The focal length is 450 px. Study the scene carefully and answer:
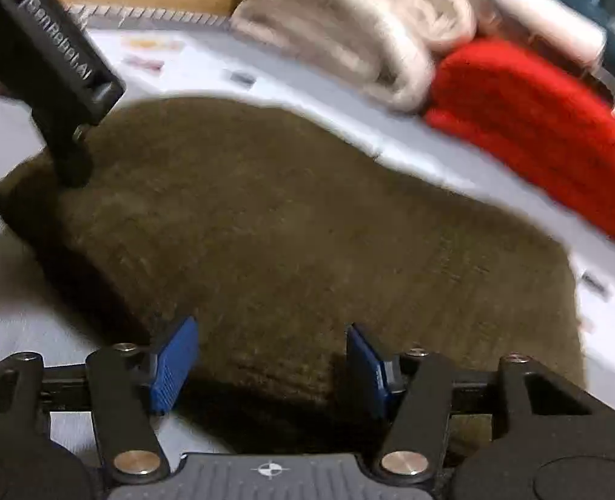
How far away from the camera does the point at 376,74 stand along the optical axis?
954mm

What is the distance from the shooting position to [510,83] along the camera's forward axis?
0.84 m

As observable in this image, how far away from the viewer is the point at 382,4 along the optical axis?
90.9 cm

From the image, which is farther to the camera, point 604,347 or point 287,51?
point 287,51

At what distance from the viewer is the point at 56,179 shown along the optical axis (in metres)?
0.19

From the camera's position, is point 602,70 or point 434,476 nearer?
point 434,476

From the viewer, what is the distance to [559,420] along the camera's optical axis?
2.55 inches

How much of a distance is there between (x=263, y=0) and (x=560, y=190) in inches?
33.50

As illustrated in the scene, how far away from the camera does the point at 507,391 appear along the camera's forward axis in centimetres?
8.1

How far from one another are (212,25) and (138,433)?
1.16 m

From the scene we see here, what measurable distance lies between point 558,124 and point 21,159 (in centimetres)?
93.5

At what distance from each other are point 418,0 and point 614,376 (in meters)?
0.89

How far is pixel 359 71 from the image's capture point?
96.3 cm

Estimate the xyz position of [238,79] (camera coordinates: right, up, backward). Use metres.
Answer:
(-0.112, 0.281, -0.706)

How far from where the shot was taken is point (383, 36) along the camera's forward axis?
2.964ft

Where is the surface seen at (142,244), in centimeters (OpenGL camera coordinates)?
(-6.8, 0.2, -17.9)

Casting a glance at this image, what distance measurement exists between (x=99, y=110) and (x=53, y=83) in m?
0.02

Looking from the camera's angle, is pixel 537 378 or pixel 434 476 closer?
pixel 434 476

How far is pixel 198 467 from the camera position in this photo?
0.190 feet

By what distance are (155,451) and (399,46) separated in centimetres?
98.4

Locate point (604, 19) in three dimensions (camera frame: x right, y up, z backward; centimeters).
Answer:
(78.3, 57.1, -87.3)

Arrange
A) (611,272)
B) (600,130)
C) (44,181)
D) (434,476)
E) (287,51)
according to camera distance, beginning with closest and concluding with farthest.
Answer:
(434,476) → (44,181) → (611,272) → (600,130) → (287,51)

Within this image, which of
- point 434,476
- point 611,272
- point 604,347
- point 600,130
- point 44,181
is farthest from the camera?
point 600,130
